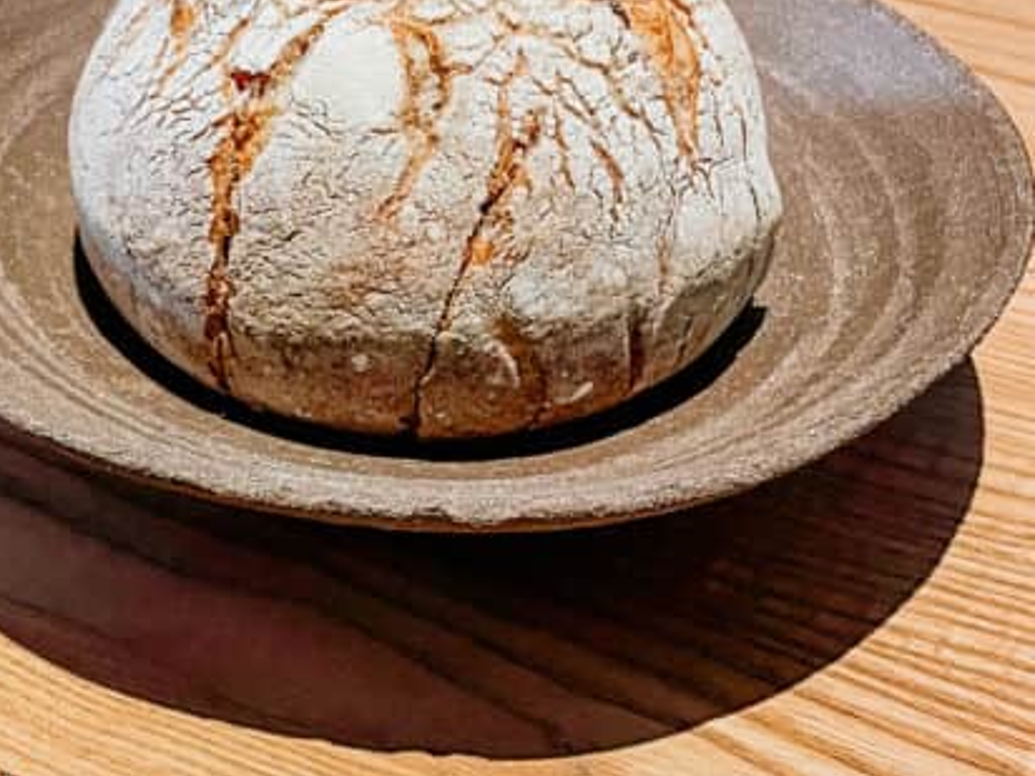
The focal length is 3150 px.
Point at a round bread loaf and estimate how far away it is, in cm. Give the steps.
Pixel: (420, 144)
Endpoints: (71, 116), (772, 169)
Span in the image = √((772 − 71)² + (169 − 116)²) = 703 px
True span ≈ 12.1 cm
Distance = focal length × true span ÷ span in the image = 3150 × 12.1 ÷ 703 = 54.2 cm
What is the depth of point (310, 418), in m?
0.56
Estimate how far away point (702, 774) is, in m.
0.54
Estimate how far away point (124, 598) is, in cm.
58.3
